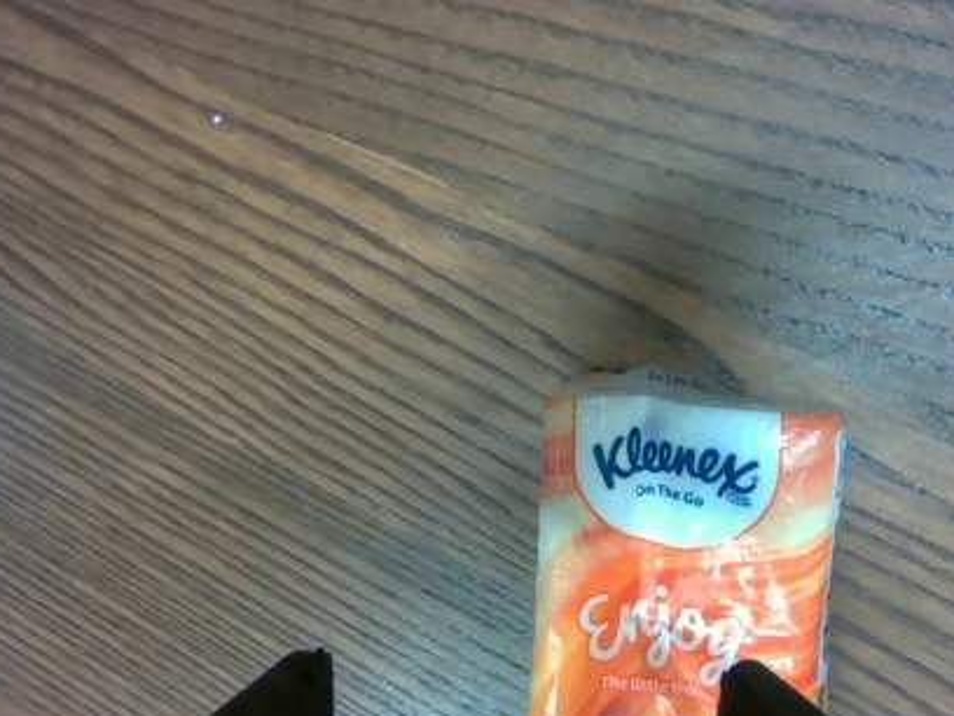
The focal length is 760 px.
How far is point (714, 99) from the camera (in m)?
0.147
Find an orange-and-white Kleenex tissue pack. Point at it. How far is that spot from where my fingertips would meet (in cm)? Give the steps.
Where the fingertips would meet: pixel (524, 696), depth ≈ 9.5 cm
Orange-and-white Kleenex tissue pack: pixel (690, 478), depth ≈ 12.5 cm
Forward = object depth - fingertip depth = 12.5 - 9.5 = 3.0 cm
Right of the fingertips ≈ 2.7 cm
Down from the fingertips ≈ -2.5 cm
Total distance = sqrt(forward^2 + right^2 + down^2) = sqrt(3.0^2 + 2.7^2 + (-2.5)^2) = 4.7 cm
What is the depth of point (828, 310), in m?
0.146
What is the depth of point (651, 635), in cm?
12.6
